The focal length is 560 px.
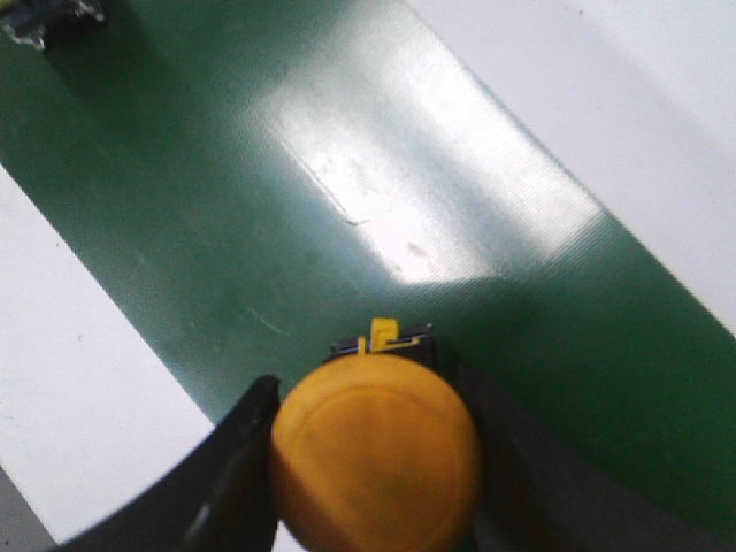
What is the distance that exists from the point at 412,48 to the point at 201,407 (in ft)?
0.477

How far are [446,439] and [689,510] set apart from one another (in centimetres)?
13.2

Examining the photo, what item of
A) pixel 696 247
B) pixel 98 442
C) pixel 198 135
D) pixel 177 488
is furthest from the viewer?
pixel 98 442

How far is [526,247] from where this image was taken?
18.8 centimetres

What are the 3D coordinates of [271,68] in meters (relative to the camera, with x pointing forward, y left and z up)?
(0.205, 0.033, 0.070)

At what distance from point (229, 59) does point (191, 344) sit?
10.4 centimetres

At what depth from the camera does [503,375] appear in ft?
0.611

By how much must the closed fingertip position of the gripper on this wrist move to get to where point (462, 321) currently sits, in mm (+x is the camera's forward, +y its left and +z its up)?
(73, -30, 12)

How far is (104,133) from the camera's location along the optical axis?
212mm

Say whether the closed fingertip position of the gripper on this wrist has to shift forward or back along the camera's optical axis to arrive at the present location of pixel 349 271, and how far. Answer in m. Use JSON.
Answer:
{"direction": "forward", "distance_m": 0.080}

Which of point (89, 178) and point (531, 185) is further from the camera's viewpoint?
point (89, 178)

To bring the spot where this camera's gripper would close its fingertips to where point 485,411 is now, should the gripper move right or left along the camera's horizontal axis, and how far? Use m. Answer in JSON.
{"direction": "right", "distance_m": 0.017}

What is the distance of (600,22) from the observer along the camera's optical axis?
259mm

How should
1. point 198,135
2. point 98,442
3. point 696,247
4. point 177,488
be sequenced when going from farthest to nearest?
point 98,442
point 696,247
point 198,135
point 177,488

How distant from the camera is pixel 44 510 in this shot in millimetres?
281

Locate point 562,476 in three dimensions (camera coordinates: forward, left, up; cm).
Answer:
(7.4, -2.6, -2.8)

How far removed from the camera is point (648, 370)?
180 millimetres

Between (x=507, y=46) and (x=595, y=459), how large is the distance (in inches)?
7.18

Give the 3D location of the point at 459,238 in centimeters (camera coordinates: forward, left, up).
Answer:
(19.1, -3.2, 0.8)

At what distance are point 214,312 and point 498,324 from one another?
0.099 m

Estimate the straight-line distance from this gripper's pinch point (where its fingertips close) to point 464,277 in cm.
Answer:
8.4

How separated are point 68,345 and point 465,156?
21.8 centimetres

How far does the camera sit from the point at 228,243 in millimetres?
203

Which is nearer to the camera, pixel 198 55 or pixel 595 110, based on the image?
pixel 198 55

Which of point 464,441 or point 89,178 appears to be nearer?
point 464,441

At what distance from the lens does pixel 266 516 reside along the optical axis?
9.3cm

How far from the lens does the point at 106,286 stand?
209mm
